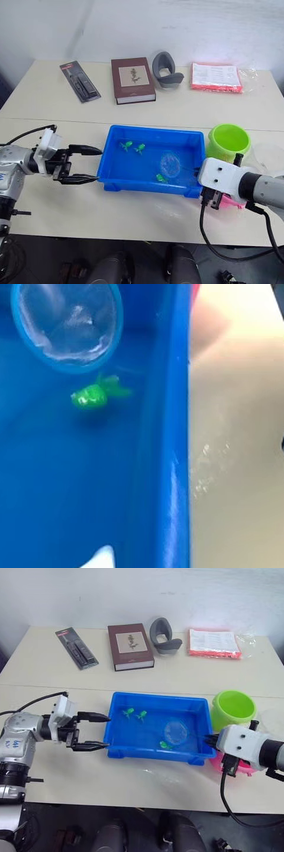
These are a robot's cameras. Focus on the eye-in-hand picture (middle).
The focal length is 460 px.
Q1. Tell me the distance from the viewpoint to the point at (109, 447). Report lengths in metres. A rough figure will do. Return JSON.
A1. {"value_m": 0.27}

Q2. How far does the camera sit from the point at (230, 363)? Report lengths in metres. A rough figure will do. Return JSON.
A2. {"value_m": 0.40}

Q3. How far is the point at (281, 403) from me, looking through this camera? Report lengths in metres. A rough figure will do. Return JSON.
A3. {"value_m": 0.37}

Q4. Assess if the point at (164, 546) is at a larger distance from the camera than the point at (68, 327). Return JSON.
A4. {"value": false}

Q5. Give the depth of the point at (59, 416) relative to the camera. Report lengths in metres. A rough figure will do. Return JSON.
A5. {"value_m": 0.28}

